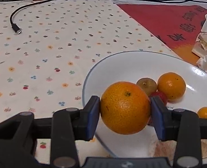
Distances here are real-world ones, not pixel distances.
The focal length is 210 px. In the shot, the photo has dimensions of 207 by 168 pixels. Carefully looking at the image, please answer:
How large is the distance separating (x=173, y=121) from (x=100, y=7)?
1.479 feet

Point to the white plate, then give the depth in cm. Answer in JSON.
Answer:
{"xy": [128, 63], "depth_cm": 28.9}

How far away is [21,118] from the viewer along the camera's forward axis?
3.80 inches

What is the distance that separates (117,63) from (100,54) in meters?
0.076

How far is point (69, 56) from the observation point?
1.064 feet

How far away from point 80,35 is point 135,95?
260mm

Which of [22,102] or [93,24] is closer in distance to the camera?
[22,102]

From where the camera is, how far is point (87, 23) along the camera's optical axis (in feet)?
1.387

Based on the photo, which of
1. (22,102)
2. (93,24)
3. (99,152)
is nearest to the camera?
(99,152)

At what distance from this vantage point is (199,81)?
29.1 centimetres

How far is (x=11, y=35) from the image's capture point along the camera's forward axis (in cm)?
33.6

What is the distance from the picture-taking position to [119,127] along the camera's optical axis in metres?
0.145

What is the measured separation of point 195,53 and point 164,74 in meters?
0.183

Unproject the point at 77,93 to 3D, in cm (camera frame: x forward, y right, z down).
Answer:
(27.1, -3.3, 1.2)

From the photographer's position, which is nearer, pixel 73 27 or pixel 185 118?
pixel 185 118

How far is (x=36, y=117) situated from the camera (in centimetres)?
23.0

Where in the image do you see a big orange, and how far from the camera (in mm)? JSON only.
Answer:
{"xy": [125, 108], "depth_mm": 142}

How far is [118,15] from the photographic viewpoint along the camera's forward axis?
48.4 cm

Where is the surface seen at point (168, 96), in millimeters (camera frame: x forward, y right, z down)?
(266, 84, 18)
